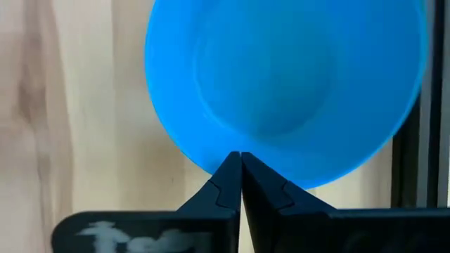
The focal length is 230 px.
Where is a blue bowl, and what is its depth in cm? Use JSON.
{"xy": [285, 76], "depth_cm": 14.8}
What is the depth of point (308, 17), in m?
0.14
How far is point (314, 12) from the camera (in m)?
0.14
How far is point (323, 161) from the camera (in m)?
0.12
